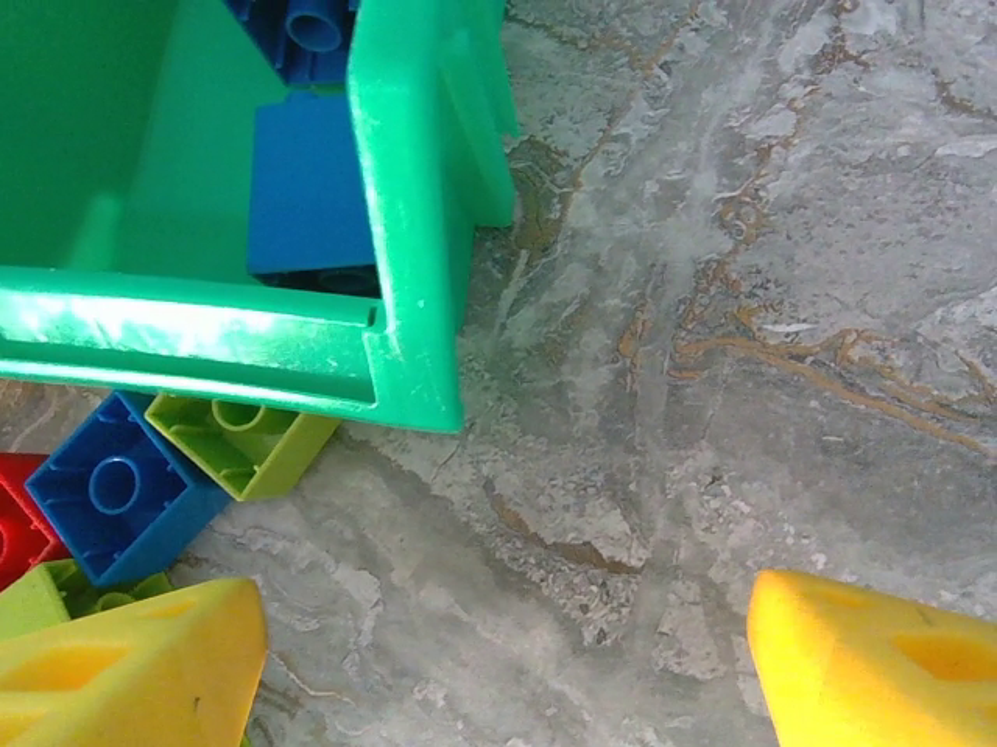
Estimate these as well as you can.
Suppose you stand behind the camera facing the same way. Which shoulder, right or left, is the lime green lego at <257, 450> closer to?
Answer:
left
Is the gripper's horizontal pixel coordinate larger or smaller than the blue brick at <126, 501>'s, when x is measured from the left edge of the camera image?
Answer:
larger
